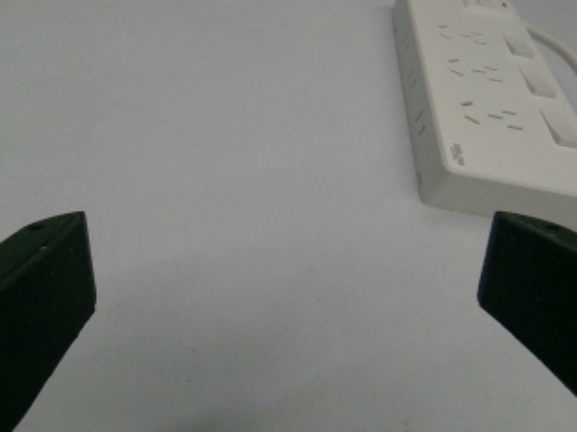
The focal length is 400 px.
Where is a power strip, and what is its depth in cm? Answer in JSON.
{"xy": [507, 156], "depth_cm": 19.3}
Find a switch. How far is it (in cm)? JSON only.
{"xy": [566, 138], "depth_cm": 20.4}
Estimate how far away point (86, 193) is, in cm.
17.5
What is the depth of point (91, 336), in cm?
13.9
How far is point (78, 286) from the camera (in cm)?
8.2
